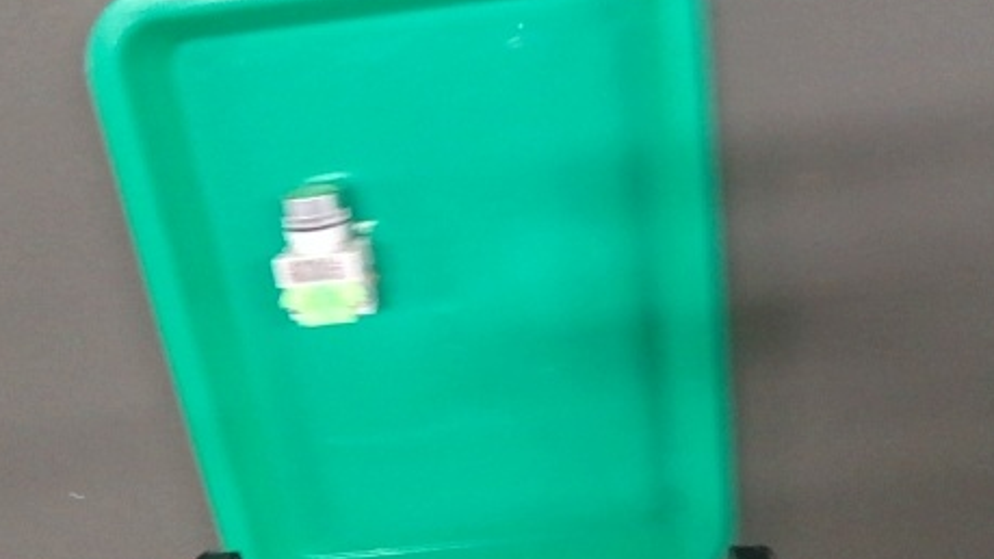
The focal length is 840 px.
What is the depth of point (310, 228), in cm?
38.3
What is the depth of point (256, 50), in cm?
38.3
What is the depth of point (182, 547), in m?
0.47
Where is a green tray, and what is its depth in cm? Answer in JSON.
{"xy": [505, 440], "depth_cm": 44.9}
